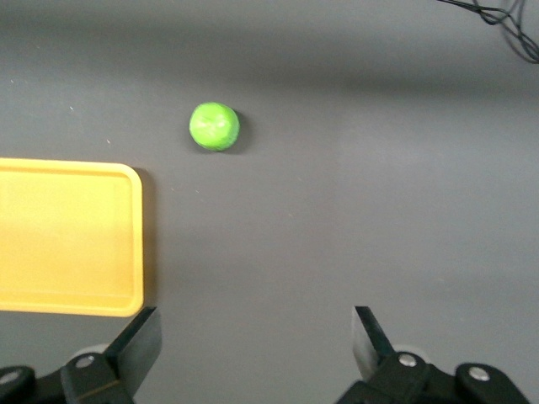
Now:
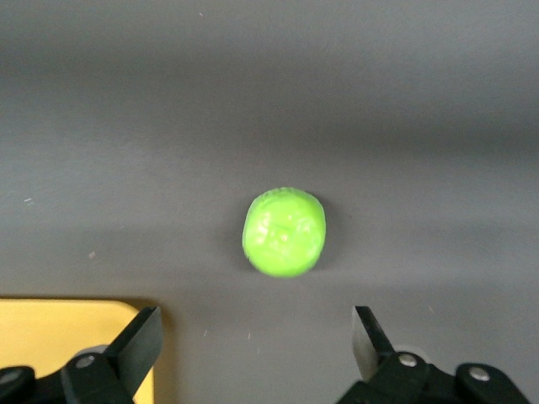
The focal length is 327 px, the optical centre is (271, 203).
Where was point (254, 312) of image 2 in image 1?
[201, 177]
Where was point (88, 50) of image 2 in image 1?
[109, 23]
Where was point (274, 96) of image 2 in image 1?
[214, 54]
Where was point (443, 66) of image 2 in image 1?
[309, 39]
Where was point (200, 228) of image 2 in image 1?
[172, 128]
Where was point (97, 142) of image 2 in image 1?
[114, 77]
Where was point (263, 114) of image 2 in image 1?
[208, 64]
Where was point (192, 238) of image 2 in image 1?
[167, 134]
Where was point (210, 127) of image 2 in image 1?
[178, 71]
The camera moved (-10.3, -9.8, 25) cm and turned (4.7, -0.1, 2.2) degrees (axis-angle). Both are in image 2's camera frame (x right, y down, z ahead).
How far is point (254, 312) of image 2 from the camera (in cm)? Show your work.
Same point in image 1: (201, 177)
Lens distortion: small
Corrected for the turn = (201, 177) rotated by (-4.7, 0.1, -2.2) degrees = (201, 207)
Disparity in y = 207 − 312 = -105 px
Pixels from centre = 207 − 203 = 4 px
Depth = (focal length × move down − pixels from centre × move ahead) / disparity = (327 × (-9.8) − 4 × 25) / (-105) = (-3204.6 − 100) / (-105) = -3304.6 / (-105) = 31.5 cm
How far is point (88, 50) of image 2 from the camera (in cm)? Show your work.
Same point in image 1: (109, 23)
Lens distortion: small
Corrected for the turn = (109, 23) rotated by (-4.7, 0.1, -2.2) degrees = (110, 63)
Disparity in x = 110 − 88 = 22 px
Pixels from centre = 110 − 271 = -161 px
Depth = (focal length × move right − pixels from centre × move ahead) / disparity = (327 × (-10.3) − (-161) × 25) / 22 = (-3368.1 − (-4025)) / 22 = 656.9 / 22 = 29.9 cm
